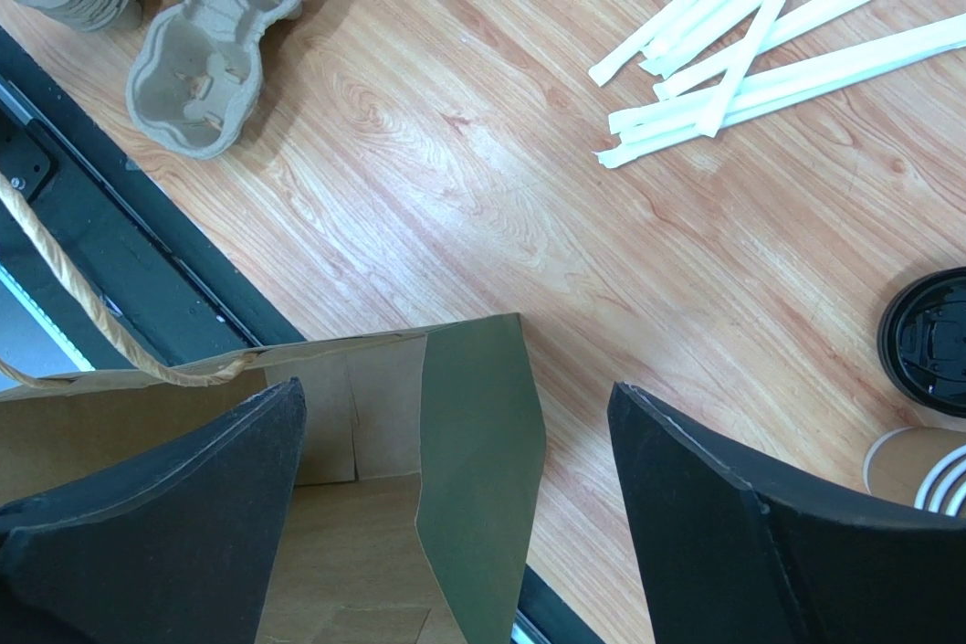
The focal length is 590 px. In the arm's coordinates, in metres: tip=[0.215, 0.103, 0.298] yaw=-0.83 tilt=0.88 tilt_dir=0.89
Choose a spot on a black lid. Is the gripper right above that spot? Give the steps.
Black lid: at (964, 340)
Going straight down, the gripper lands at: (530, 345)
Error right in the picture ≈ 0.268 m
Error up in the picture ≈ 0.004 m
Picture right, in the arm's axes = (cos(yaw), sin(yaw)) = (cos(-0.83), sin(-0.83)) = (0.675, -0.738)
Picture up, in the arm's axes = (-sin(yaw), cos(yaw)) = (0.738, 0.675)
Move = error right × picture right + error up × picture up = 0.268 × (0.675, -0.738) + 0.004 × (0.738, 0.675) = (0.184, -0.195) m
Target = tip + move = (0.215, 0.103) + (0.184, -0.195) = (0.399, -0.092) m
Length of the move = √(0.184² + (-0.195)²) = 0.268 m
Lined up (within 0.02 m)? 0.268 ≥ 0.02, so no
